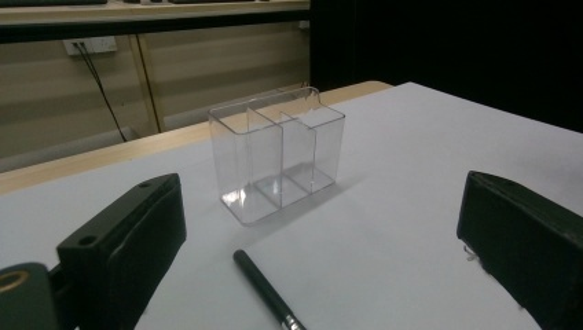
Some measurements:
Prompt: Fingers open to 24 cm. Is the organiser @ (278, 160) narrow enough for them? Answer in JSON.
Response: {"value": true}

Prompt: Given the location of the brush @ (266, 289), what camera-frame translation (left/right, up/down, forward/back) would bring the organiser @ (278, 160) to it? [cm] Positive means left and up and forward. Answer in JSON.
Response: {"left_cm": 0.7, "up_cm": -9.7, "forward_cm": -5.1}

